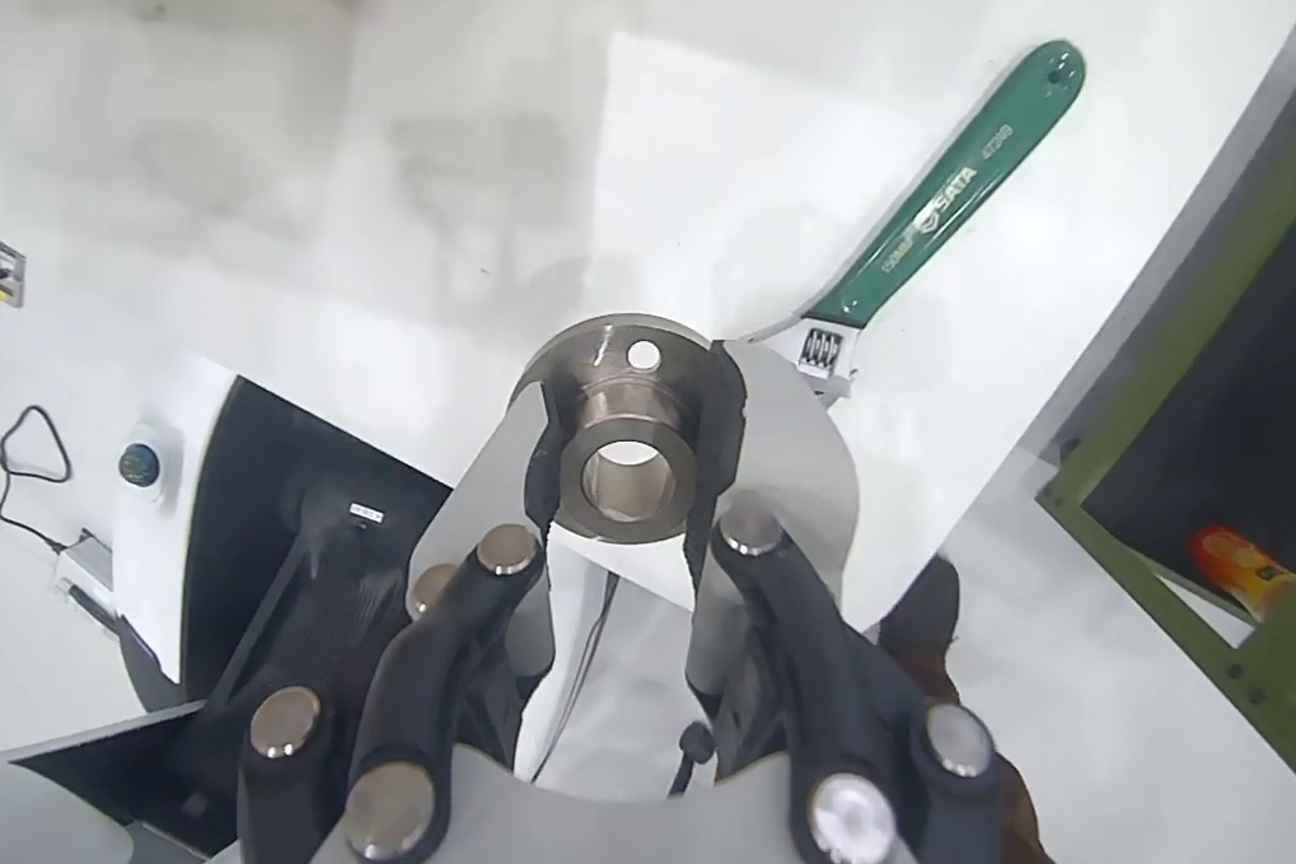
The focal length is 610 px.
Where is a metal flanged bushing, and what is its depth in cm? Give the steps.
Location: (621, 377)
Opposite edges: (594, 538), (616, 316)
Size in the image = sqrt((616 - 594)^2 + (538 - 316)^2) = 223 px
Real size ≈ 4.6 cm
Distance = focal length * real size / size in the image = 610 * 4.6 / 223 = 12.6 cm
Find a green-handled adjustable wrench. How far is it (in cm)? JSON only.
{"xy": [1039, 92], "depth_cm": 18.3}
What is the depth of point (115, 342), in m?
1.043
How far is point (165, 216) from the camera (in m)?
0.270
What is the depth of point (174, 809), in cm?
62.6
